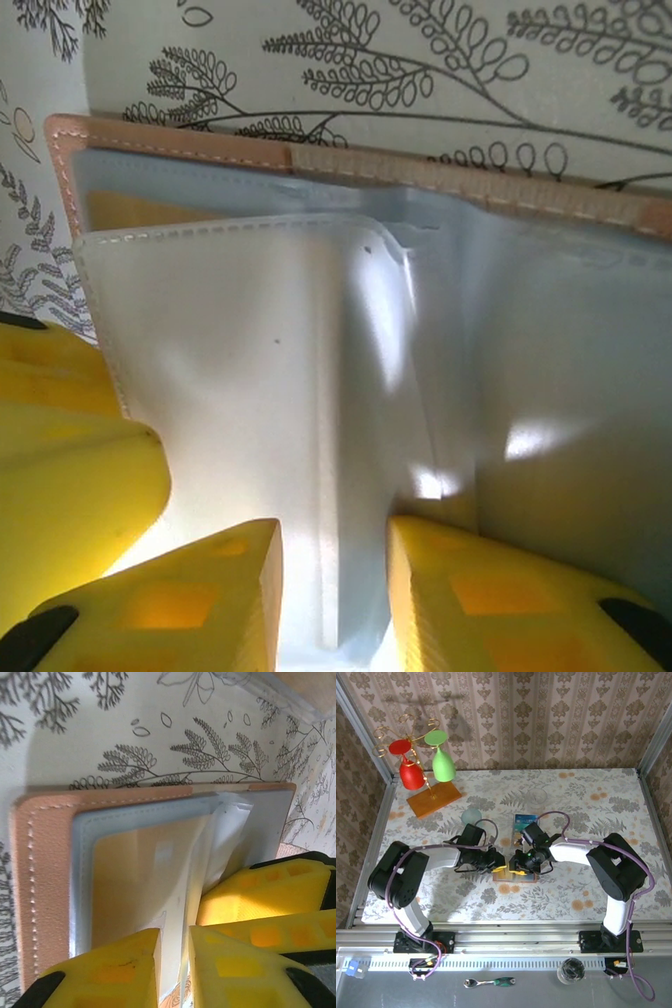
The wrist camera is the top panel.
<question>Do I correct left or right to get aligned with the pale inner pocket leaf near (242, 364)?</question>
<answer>For the pale inner pocket leaf near (242, 364), it's left.</answer>
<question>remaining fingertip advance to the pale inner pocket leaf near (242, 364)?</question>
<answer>That'd be 1.3 cm.</answer>
